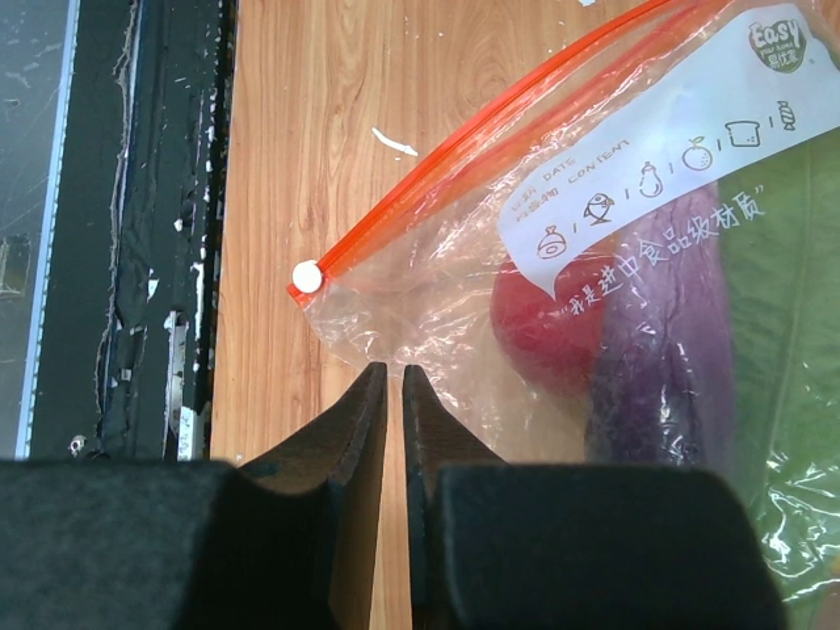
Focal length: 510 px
**Question:** From the camera's view, which way should the gripper move to get away from the white label located at (756, 92): left or right?
**Answer:** left

**Question:** If you guide a person sharing the camera's view toward the bag located at (605, 274) by clock directions, with 12 straight ahead, is it closer to 3 o'clock or 9 o'clock?
**Answer:** 3 o'clock

**Question:** To remove the white label located at (756, 92) from the shot by discarding one half, right or left, which half goes?
**Answer:** right

**Question:** In the camera image, with column numbers increasing rightward, does the eggplant located at (663, 387) have a larger or smaller column number than the gripper?
**Answer:** larger

**Question:** Suppose a robot must pull the bag located at (605, 274), not push it, so it ends up further off-centre in the image. Which side of the bag located at (605, 274) should the gripper hold, right or left?
**Answer:** right

